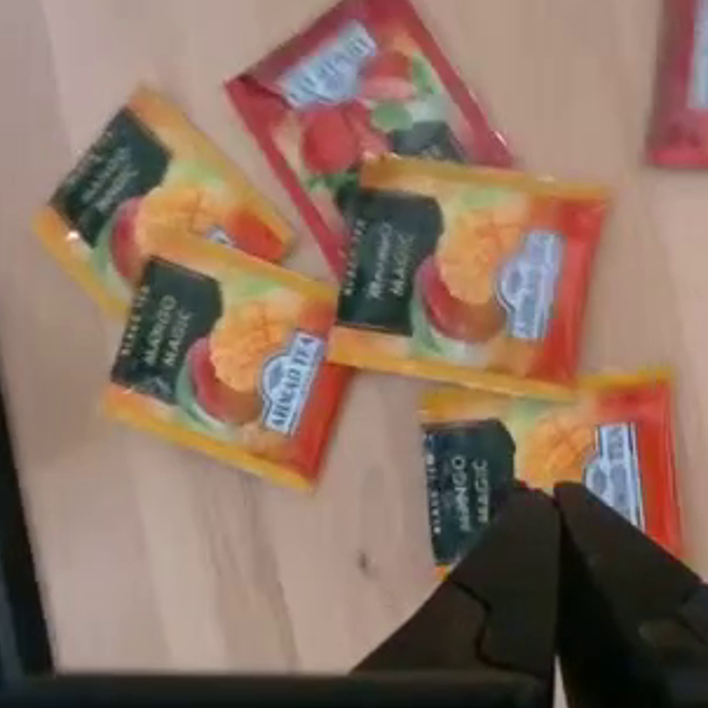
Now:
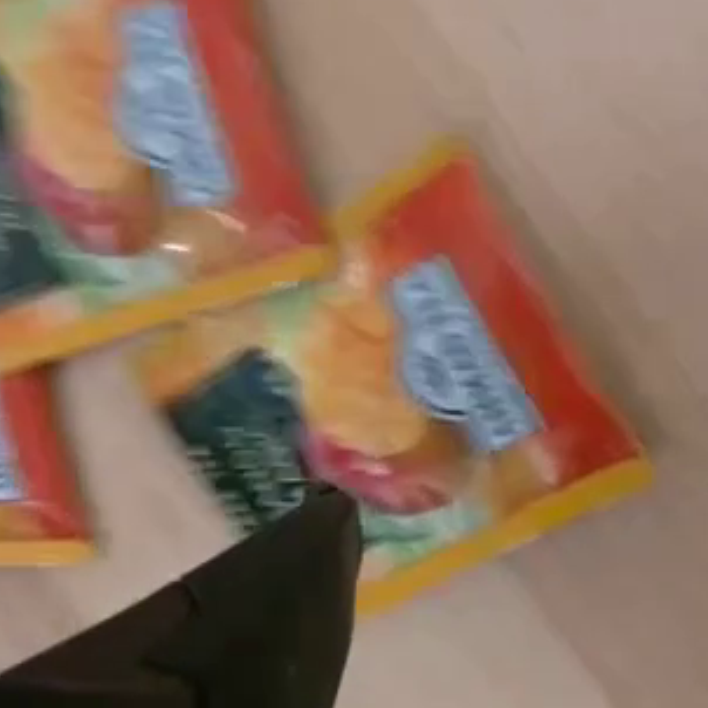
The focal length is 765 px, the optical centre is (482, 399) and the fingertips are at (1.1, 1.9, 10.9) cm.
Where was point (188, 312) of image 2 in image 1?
[474, 385]
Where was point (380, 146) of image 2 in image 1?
[627, 357]
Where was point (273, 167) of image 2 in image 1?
[565, 338]
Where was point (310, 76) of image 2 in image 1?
[609, 307]
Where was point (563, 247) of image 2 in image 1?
[697, 451]
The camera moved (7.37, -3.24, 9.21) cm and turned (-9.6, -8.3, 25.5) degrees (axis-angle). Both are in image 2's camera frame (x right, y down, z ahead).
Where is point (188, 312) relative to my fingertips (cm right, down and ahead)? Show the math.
Same point in image 1: (474, 385)
Lens distortion: small
Corrected for the turn = (474, 385) rotated by (9.6, 8.3, -25.5) degrees = (549, 239)
Parallax in x = 549 − 188 = 361 px
Pixels from centre = 549 − 482 = 67 px
Depth = (focal length × move right − pixels from centre × move ahead) ÷ parallax = (765 × 7.37 − 67 × 9.21) ÷ 361 = (5638.05 − 617.07) ÷ 361 = 5020.98 ÷ 361 = 13.9 cm
Right of the camera = (x − centre x) × depth ÷ focal length = (188 − 482) × 13.9 ÷ 765 = -5.3 cm
Down from the camera = (y − centre y) × depth ÷ focal length = (312 − 399) × 13.9 ÷ 765 = -1.6 cm
Offset = (right, down, depth) − fingertips = (-5.3, -1.6, 13.9) − (1.1, 1.9, 10.9) = (-6.4, -3.5, 3.0) cm
Would the fingertips close on that exact spot? no
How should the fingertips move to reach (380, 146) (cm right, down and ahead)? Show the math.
Same point in image 1: (627, 357)
Lens distortion: small
Corrected for the turn = (627, 357) rotated by (9.6, 8.3, -25.5) degrees = (684, 138)
Parallax in x = 684 − 380 = 304 px
Pixels from centre = 684 − 482 = 202 px
Depth = (focal length × move right − pixels from centre × move ahead) ÷ parallax = (765 × 7.37 − 202 × 9.21) ÷ 304 = (5638.05 − 1860.42) ÷ 304 = 3777.63 ÷ 304 = 12.4 cm
Right of the camera = (x − centre x) × depth ÷ focal length = (380 − 482) × 12.4 ÷ 765 = -1.7 cm
Down from the camera = (y − centre y) × depth ÷ focal length = (146 − 399) × 12.4 ÷ 765 = -4.1 cm
Offset = (right, down, depth) − fingertips = (-1.7, -4.1, 12.4) − (1.1, 1.9, 10.9) = (-2.8, -6.0, 1.5) cm
Would the fingertips close on that exact spot? no
